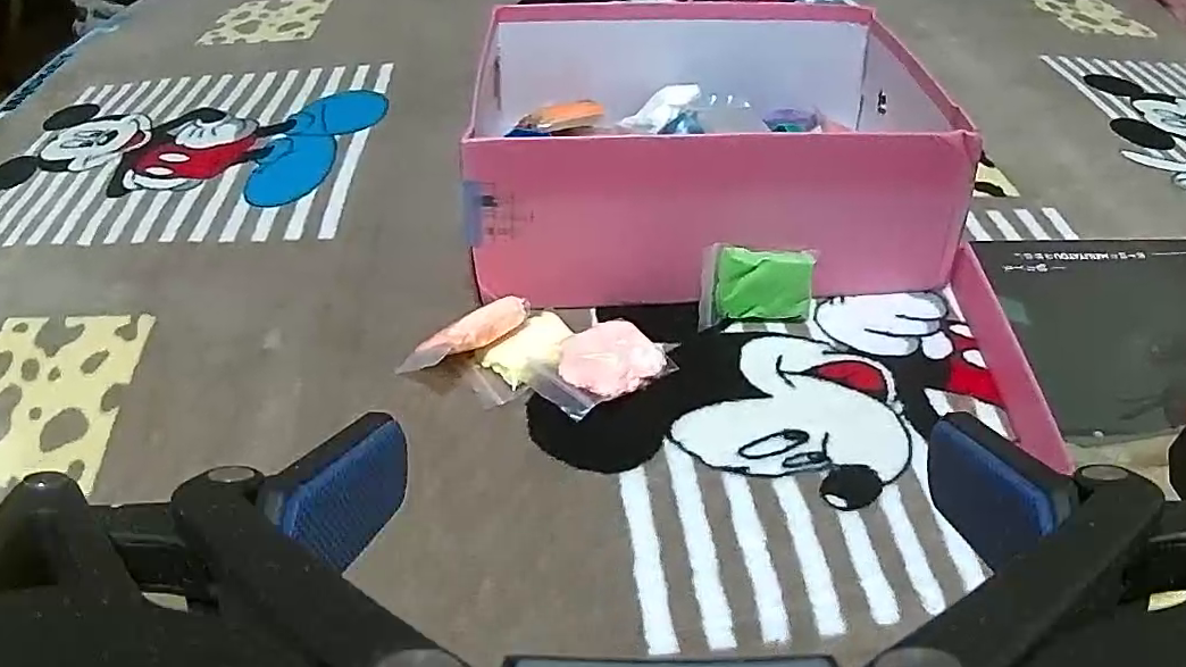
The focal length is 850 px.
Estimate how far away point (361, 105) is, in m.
0.691
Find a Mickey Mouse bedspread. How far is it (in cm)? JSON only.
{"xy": [143, 369], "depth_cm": 40.6}
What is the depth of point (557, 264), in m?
0.465
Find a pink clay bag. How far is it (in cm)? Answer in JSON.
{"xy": [611, 358], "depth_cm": 42.8}
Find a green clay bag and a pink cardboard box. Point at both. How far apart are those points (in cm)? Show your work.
Green clay bag: at (762, 284), depth ≈ 46.9 cm
Pink cardboard box: at (723, 205), depth ≈ 45.5 cm
Difference in the image plane ≈ 4.9 cm
Depth difference = 46.9 - 45.5 = 1.4 cm
Straight-line distance = √(difference in the image plane² + depth difference²) = √(4.9² + 1.4²) = 5.1 cm
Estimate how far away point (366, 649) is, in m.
0.061
